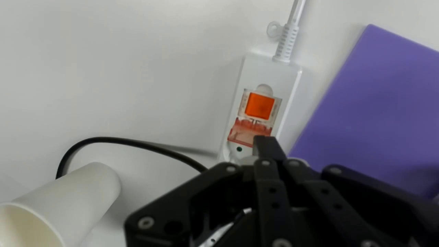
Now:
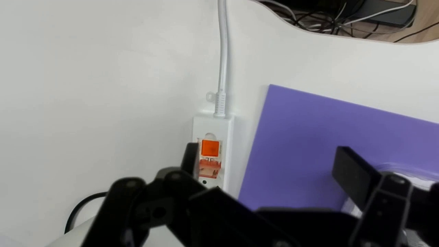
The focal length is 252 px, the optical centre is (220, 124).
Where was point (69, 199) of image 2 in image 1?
[63, 138]
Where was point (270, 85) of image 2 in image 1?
[368, 26]
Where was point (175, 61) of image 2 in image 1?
out of view
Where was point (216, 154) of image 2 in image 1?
[266, 116]
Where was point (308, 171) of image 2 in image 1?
[385, 159]
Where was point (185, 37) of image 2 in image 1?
out of view
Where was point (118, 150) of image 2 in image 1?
[129, 87]
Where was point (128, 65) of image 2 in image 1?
out of view
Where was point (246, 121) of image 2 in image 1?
[315, 76]
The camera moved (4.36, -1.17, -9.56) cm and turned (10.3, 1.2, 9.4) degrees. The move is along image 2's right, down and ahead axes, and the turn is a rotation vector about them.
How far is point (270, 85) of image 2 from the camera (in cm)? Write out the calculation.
Match in image 1: (368, 26)
Lens distortion: small
Without the rotation = (368, 26) rotated by (-10.3, -1.2, -9.4) degrees = (340, 55)
Shift in x = 340 − 270 = 70 px
Pixels from centre = 340 − 220 = 120 px
Depth = (focal length × move right − pixels from centre × move ahead) / shift = (252 × 4.36 − 120 × (-9.56)) / 70 = (1098.72 − (-1147.2)) / 70 = 2245.92 / 70 = 32.1 cm
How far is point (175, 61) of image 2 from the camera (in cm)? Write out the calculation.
Match in image 1: out of view, so can't triangulate
Estimated depth ≈ 33.6 cm
